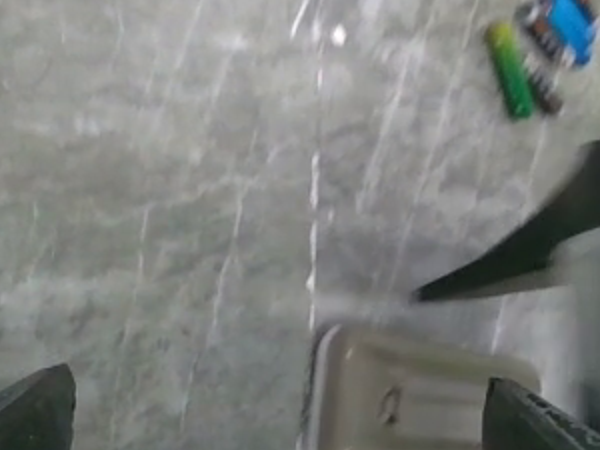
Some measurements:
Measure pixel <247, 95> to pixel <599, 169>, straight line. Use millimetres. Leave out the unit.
108
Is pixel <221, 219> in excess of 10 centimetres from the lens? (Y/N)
Y
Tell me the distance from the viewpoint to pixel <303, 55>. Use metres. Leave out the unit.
0.261
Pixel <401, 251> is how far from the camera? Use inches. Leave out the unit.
11.6
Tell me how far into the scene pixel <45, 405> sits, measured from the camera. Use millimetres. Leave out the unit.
129
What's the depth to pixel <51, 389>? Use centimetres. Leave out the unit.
13.4
